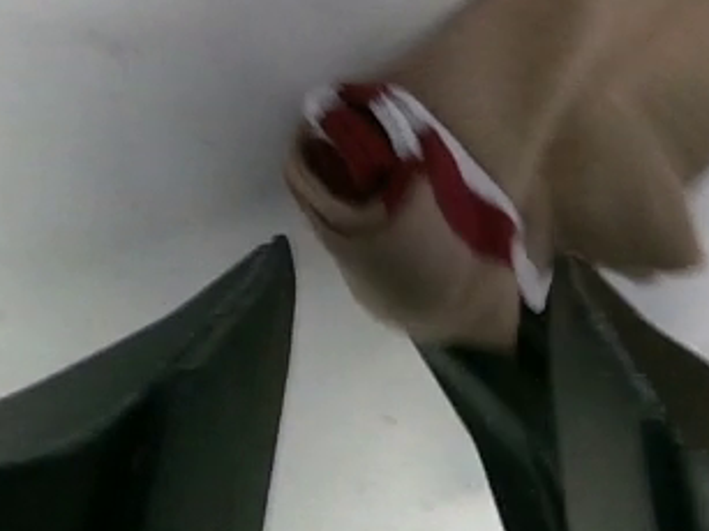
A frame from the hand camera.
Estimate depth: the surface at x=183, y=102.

Roughly 15.9 cm from the viewpoint.

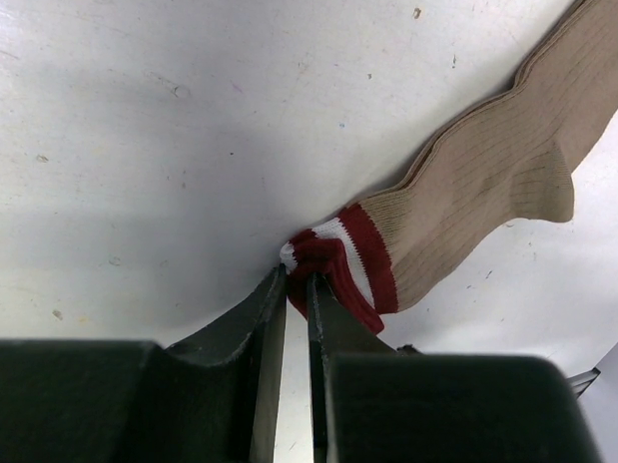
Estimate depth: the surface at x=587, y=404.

Roughly 62.6 cm from the viewpoint.

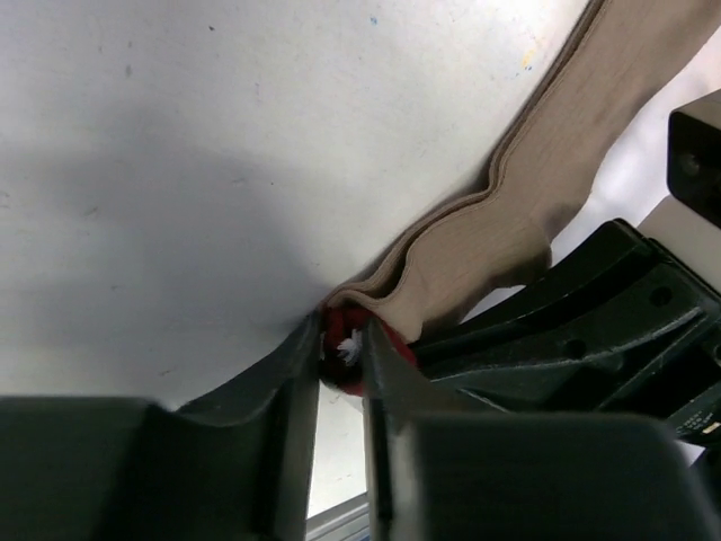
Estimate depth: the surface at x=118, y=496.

Roughly 4.1 cm from the viewpoint.

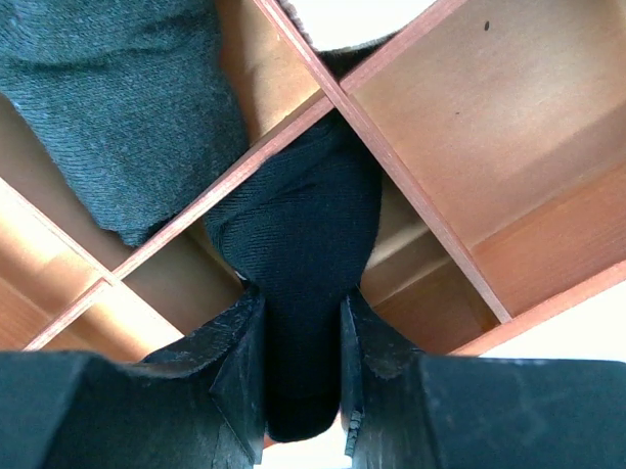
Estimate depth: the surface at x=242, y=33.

Roughly 13.1 cm from the viewpoint.

